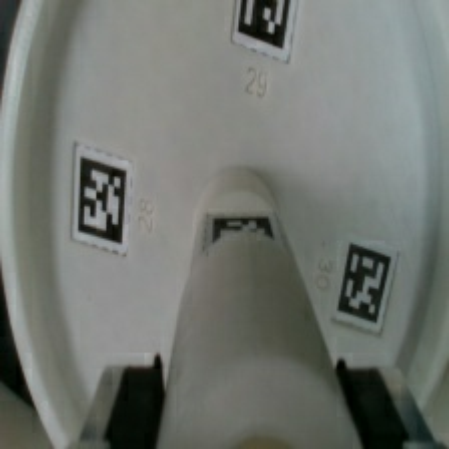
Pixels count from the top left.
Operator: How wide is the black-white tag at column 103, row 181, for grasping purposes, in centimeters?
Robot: 2.5 cm
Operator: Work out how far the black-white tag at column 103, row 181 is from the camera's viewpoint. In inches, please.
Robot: 5.7 in
